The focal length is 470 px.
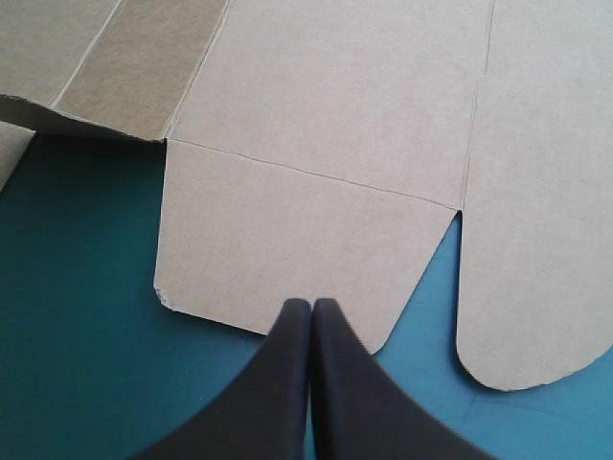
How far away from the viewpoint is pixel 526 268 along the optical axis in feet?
0.84

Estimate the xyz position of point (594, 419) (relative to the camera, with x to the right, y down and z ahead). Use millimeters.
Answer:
(136, 100, 224)

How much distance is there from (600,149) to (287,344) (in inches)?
10.68

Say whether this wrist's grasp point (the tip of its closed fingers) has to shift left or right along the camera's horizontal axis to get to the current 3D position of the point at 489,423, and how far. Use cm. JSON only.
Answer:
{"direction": "right", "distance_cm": 8.6}

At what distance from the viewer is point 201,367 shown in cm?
24.8

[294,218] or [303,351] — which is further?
[294,218]

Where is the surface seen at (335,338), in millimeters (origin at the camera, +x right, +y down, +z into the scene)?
(6, 27, 96)

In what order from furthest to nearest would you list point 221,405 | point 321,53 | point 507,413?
1. point 321,53
2. point 507,413
3. point 221,405

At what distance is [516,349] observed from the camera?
0.783ft

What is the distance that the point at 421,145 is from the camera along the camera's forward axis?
11.80 inches

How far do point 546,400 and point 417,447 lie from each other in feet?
0.67

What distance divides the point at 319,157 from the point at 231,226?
0.07m

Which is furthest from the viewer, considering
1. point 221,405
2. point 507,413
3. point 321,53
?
point 321,53

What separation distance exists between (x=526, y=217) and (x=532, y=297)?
4.7cm

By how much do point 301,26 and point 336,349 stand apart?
30.6 centimetres

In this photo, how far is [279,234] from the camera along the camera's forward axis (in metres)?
0.27

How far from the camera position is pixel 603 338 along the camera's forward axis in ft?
0.78

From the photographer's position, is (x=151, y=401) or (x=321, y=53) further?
(x=321, y=53)

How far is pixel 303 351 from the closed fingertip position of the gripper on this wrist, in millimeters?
30

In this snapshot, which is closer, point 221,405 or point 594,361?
point 221,405

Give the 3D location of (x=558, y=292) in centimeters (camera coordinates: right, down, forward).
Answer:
(13.3, 4.5, 25.0)

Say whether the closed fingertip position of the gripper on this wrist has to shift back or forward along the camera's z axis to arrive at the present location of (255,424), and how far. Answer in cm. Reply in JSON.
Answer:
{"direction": "back", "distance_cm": 5.5}

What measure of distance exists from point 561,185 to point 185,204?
222mm

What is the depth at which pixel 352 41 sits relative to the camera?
0.34 m

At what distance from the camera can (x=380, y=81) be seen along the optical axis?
0.32 m

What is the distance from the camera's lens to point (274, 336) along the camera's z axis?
0.318 ft

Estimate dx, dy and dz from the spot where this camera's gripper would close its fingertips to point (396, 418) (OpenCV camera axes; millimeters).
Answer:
(12, -1, -52)
